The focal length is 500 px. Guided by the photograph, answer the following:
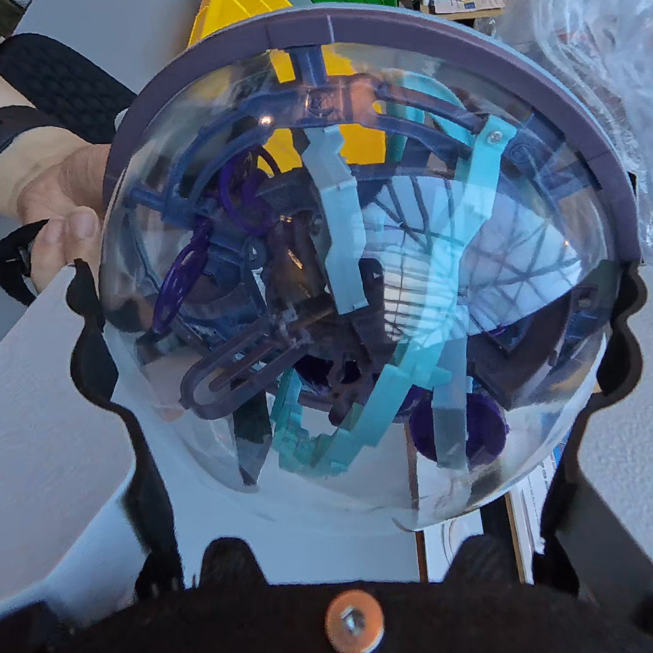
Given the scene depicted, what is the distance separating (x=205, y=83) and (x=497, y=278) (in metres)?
0.083

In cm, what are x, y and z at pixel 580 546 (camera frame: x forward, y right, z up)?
(6.9, 3.5, -3.0)

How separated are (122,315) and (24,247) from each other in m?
0.136

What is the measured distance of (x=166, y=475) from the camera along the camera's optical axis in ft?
1.388

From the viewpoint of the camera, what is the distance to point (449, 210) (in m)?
0.105

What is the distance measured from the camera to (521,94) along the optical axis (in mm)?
103

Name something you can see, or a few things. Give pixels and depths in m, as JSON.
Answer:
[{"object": "maze ball", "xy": [360, 262], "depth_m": 0.108}]

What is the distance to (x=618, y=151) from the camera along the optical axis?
109mm

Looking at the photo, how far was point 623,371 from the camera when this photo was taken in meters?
0.089

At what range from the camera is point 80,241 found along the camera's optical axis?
22.6 cm

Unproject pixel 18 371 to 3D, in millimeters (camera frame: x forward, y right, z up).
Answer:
(92, -53, -7)

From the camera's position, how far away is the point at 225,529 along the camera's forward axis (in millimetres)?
447

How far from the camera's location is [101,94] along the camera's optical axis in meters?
0.464

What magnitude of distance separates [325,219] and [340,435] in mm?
51
